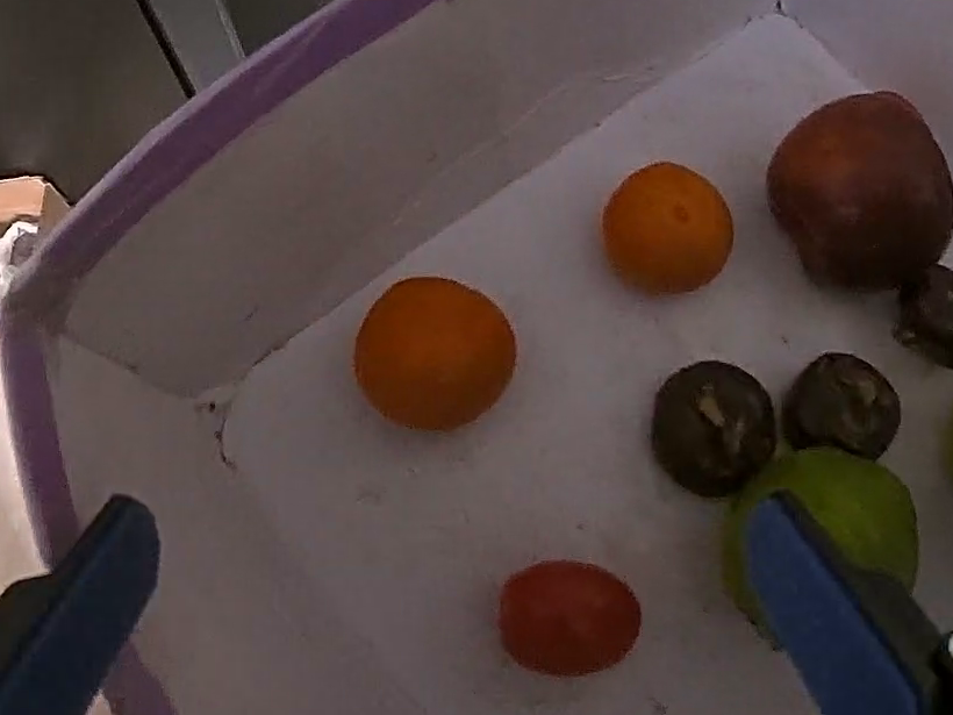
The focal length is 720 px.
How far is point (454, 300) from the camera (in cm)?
19.2
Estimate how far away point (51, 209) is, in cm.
80.1
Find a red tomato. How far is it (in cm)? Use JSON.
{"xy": [570, 614], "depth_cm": 17.5}
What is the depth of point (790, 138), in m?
0.211
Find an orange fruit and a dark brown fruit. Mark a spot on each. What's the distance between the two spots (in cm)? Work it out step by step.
Orange fruit: at (434, 351), depth ≈ 18.4 cm
Dark brown fruit: at (860, 184), depth ≈ 18.8 cm
Offset in the image plane ≈ 13.7 cm
Depth offset = 18.8 - 18.4 = 0.4 cm
Straight-line distance = √(offset in the image plane² + depth offset²) = √(13.7² + 0.4²) = 13.7 cm
